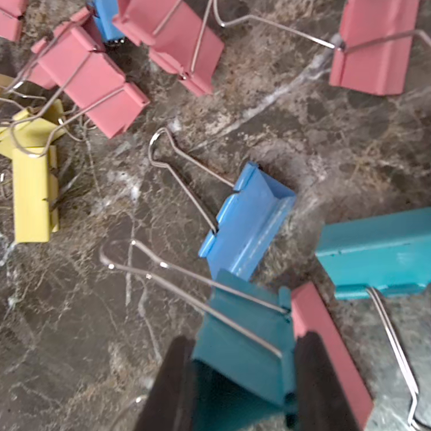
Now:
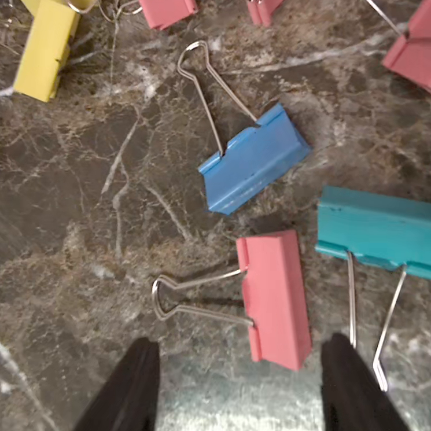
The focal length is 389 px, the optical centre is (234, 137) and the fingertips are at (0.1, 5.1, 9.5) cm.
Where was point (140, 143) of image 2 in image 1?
[143, 245]
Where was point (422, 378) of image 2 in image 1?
out of view
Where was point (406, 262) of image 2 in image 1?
out of view
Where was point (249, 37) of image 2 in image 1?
[202, 107]
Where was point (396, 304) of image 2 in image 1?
out of view
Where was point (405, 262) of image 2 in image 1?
out of view
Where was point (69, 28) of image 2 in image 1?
[45, 164]
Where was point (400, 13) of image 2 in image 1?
[330, 25]
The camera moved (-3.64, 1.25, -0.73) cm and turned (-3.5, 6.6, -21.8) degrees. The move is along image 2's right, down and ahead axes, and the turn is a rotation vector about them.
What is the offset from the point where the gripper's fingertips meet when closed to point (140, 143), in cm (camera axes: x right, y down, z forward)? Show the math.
Match in image 1: (143, 245)
Lens distortion: small
Corrected for the turn = (143, 245) rotated by (3.5, -6.6, 21.8) degrees = (66, 173)
Disparity in x = 66 − 140 = -74 px
Pixels from centre = 66 − 234 = -168 px
Depth = (focal length × move right − pixels from centre × move ahead) / disparity = (389 × (-3.64) − (-168) × (-0.73)) / (-74) = (-1415.96 − 122.64) / (-74) = -1538.6 / (-74) = 20.8 cm
Right of the camera = (x − centre x) × depth / focal length = (140 − 234) × 20.8 / 389 = -5.0 cm
Down from the camera = (y − centre y) × depth / focal length = (143 − 137) × 20.8 / 389 = 0.3 cm
From the fingertips = (right, down, depth) − fingertips = (-5.0, 0.3, 20.8) − (0.1, 5.1, 9.5) = (-5.1, -4.8, 11.3) cm
Between the fingers? no
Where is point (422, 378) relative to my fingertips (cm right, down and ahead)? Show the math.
Match in image 1: out of view, so can't triangulate
Depth ≈ 16.1 cm
Right of the camera ≈ 7.8 cm
Down from the camera ≈ 9.3 cm
From the fingertips = (right, down, depth) − fingertips = (7.8, 9.3, 16.1) − (0.1, 5.1, 9.5) = (7.7, 4.2, 6.6) cm
Between the fingers? no
